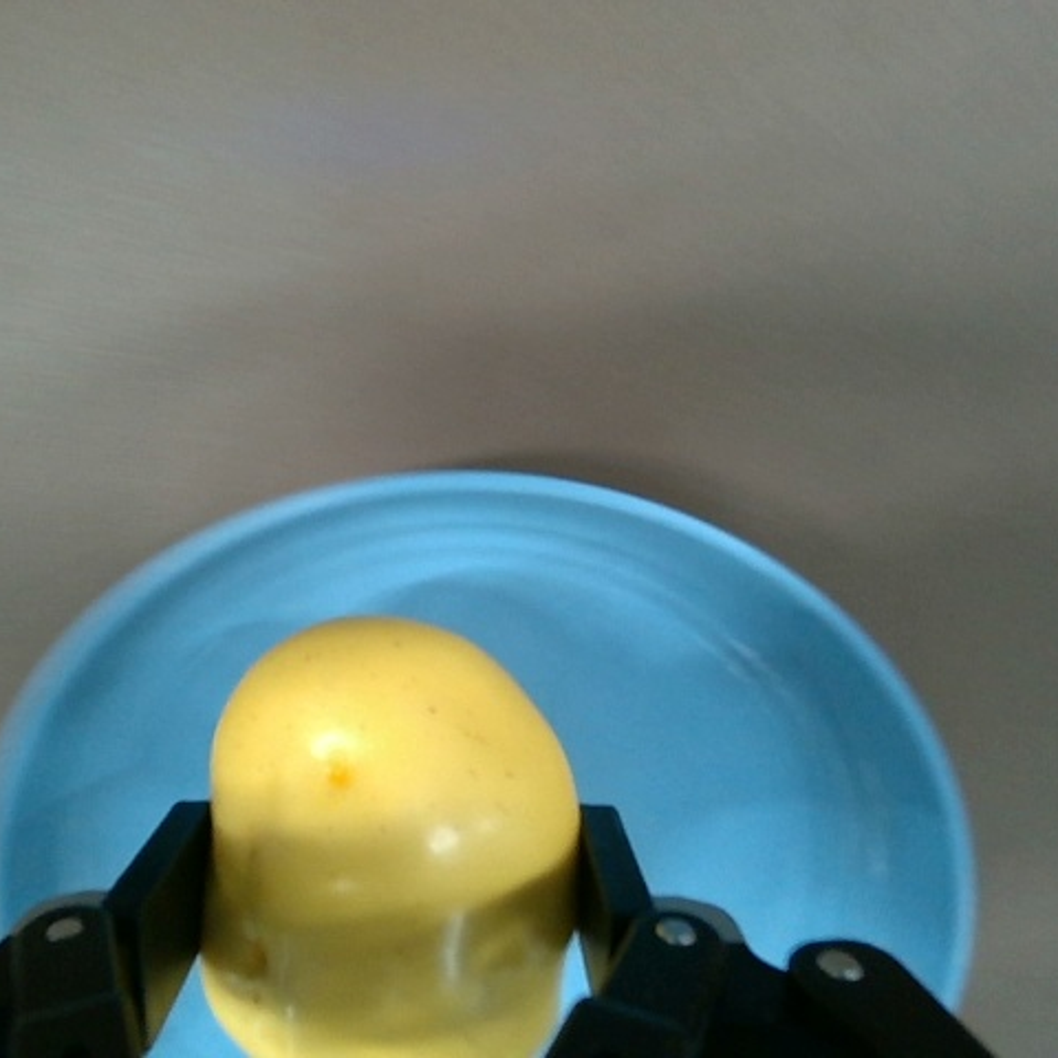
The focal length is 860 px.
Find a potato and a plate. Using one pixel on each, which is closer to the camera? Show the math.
Potato: at (395, 803), depth ≈ 12.6 cm
Plate: at (772, 765), depth ≈ 17.0 cm
Comparison: 12.6 < 17.0
Closer to the camera: potato
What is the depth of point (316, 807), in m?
0.127
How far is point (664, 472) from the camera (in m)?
0.167
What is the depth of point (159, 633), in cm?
16.5
